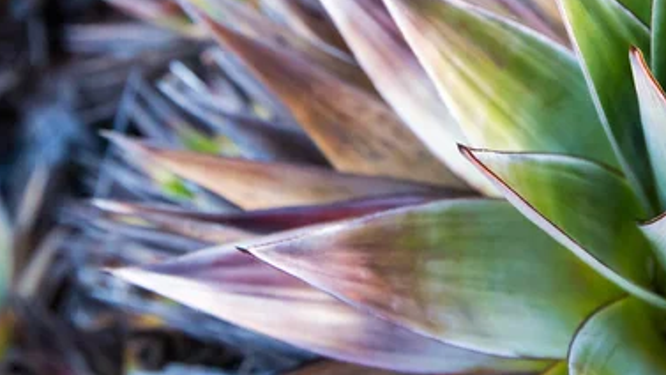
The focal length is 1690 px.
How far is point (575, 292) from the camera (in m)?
0.44
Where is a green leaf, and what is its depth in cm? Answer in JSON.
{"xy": [453, 276], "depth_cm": 42.3}
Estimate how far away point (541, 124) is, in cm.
45.4
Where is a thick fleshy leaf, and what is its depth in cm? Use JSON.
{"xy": [299, 312], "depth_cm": 43.0}
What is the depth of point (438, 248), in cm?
42.3
